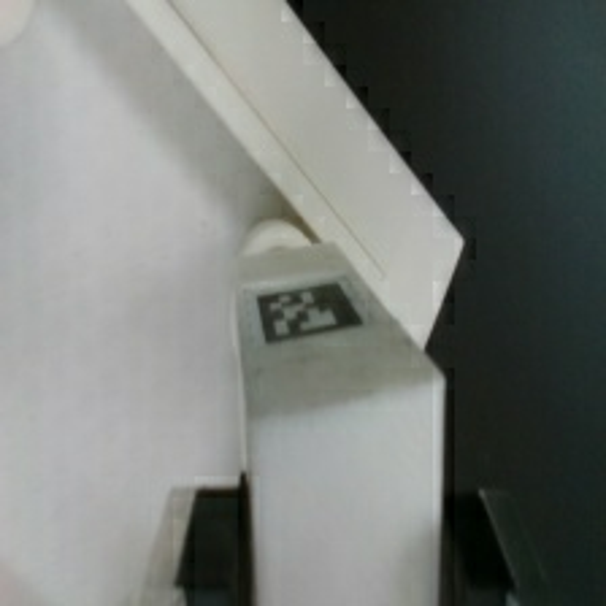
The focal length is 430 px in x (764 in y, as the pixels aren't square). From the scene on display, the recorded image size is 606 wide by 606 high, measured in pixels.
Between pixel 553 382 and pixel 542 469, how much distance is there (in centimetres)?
2.3

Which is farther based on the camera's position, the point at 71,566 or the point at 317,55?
the point at 71,566

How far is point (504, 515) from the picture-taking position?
82 mm

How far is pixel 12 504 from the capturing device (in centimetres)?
16.0

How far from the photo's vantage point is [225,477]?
6.72 inches

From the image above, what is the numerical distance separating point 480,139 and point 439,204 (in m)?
0.022

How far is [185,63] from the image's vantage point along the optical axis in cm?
13.0

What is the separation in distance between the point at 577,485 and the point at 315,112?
0.159 metres

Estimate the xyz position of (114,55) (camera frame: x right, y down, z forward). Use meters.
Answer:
(-0.068, -0.048, 0.151)

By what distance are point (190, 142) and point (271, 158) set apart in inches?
1.54

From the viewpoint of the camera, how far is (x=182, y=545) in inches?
2.98

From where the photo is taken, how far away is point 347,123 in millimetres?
138

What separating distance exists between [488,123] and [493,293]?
0.040 m

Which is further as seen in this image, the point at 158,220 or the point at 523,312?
the point at 523,312

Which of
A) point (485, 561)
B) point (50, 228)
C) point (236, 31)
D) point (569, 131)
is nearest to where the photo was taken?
point (485, 561)

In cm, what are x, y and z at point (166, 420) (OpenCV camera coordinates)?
(-5.4, 2.7, 16.5)

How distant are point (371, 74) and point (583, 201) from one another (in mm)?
99

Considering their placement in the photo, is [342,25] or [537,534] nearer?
[342,25]

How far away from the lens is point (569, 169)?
183mm

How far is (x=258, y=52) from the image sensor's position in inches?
5.23

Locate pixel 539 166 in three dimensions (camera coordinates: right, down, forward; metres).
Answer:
(0.098, -0.031, 0.181)

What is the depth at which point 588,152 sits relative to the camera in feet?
0.601

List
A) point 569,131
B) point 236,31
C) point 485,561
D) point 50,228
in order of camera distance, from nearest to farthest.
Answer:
1. point 485,561
2. point 236,31
3. point 50,228
4. point 569,131
